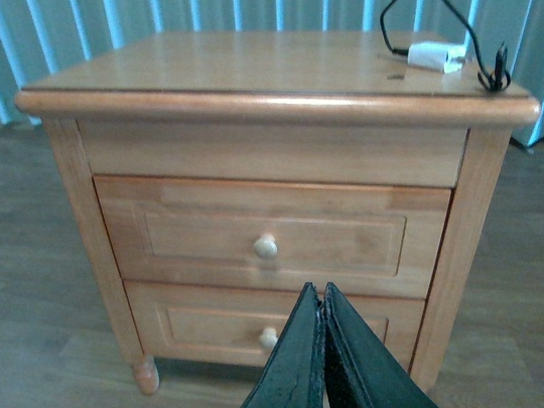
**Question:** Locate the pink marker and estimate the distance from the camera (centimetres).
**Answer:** I'd need a view that shows the pink marker, and this one doesn't.

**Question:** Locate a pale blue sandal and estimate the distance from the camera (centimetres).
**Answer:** I don't see the pale blue sandal anywhere in the frame.

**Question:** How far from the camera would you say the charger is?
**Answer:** I'd say 40.3 centimeters.

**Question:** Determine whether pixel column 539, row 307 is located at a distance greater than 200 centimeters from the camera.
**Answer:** no

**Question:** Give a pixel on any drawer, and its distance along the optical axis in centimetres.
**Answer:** column 271, row 236, 44.1 centimeters

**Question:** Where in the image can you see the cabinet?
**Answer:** column 276, row 96

